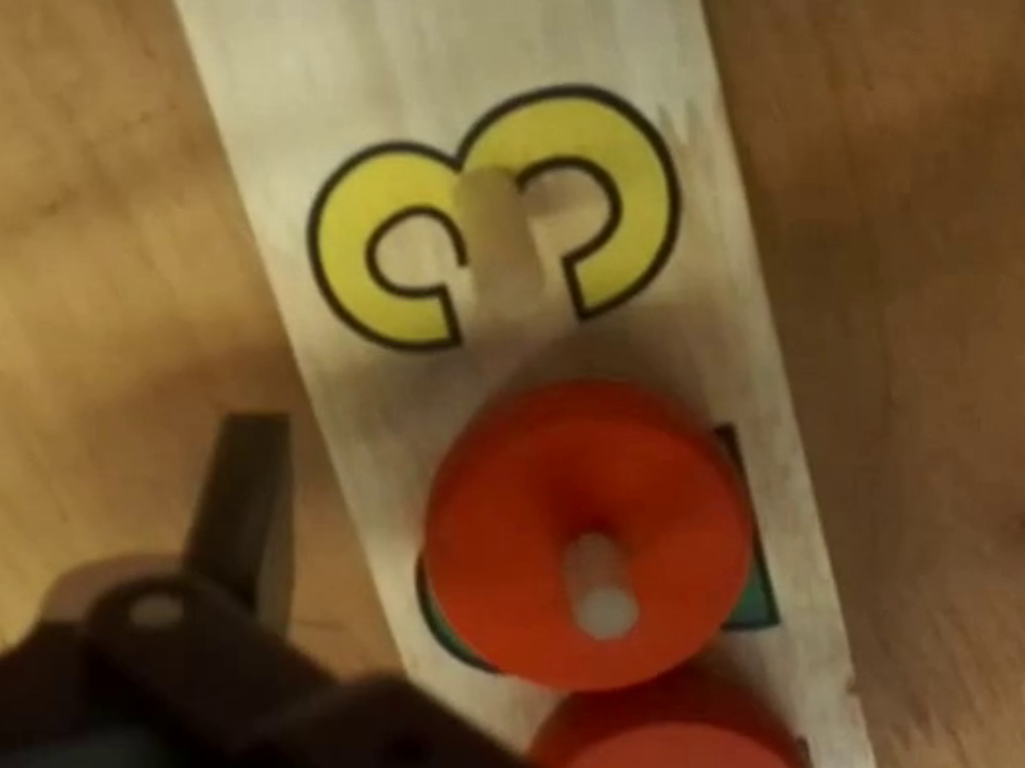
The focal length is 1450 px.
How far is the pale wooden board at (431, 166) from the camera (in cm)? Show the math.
Actual span ≈ 5.7 cm
Endpoints: (245, 209), (723, 101)
Span in the image = √((723 − 245)² + (209 − 101)²) = 490 px
Depth = focal length × actual span / span in the image = 1450 × 5.7 / 490 = 16.9 cm
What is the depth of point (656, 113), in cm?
16.6
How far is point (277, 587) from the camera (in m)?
0.14
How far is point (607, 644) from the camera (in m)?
0.16
